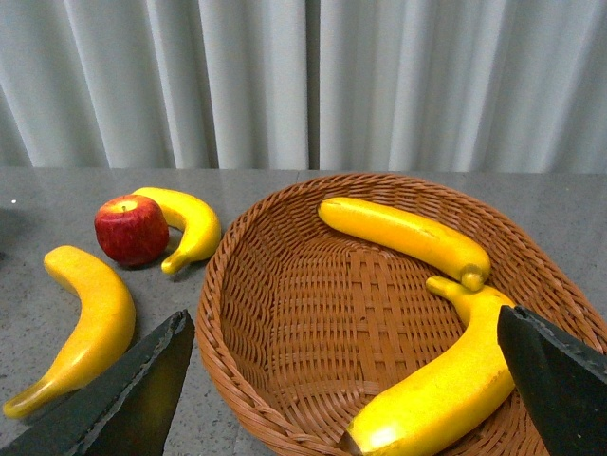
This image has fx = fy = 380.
### Looking at this frame, should the TCP go left to align with the apple? Yes or no?
Yes

### What vertical jog, in the gripper's frame, puts the fingertips in line with the wicker basket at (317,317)? Write numbers in words.
Down fourteen centimetres

### Ignoring left-right and up-down, how far ahead of the fingers along the gripper's pointing direction is the apple? Write numbers in words.
Twenty-four centimetres

